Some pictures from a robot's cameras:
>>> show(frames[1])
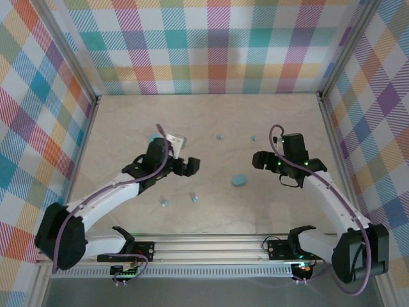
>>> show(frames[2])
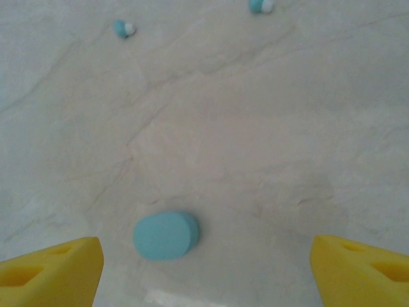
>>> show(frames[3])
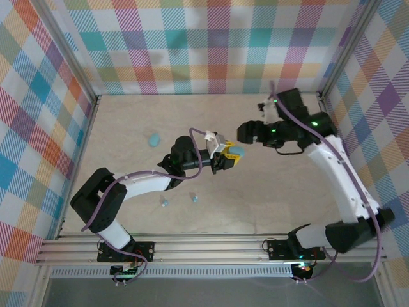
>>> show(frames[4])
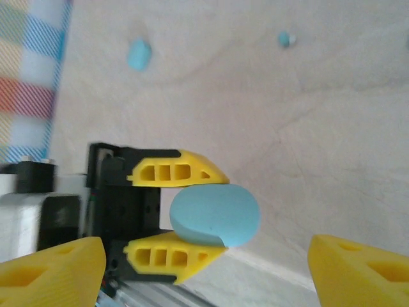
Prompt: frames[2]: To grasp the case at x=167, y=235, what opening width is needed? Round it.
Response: 4 cm

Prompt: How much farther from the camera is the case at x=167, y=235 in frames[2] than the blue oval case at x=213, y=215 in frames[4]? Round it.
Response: 6 cm

